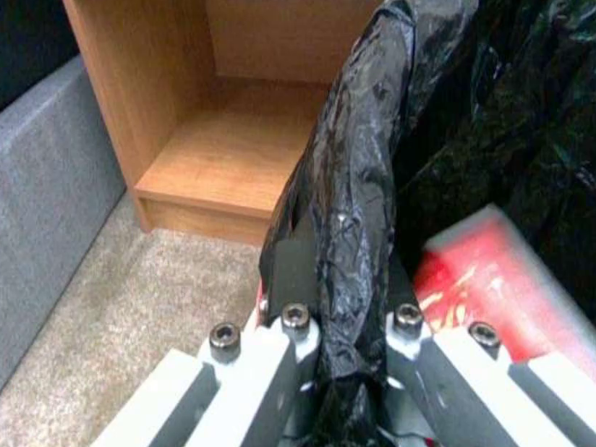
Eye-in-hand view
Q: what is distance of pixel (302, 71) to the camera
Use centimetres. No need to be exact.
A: 74 cm
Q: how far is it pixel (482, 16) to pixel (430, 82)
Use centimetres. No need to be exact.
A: 4 cm
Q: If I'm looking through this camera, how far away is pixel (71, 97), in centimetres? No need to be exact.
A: 52 cm
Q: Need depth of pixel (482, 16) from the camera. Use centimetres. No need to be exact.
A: 14 cm
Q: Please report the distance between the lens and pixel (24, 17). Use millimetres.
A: 468 mm
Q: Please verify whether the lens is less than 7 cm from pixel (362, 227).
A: no
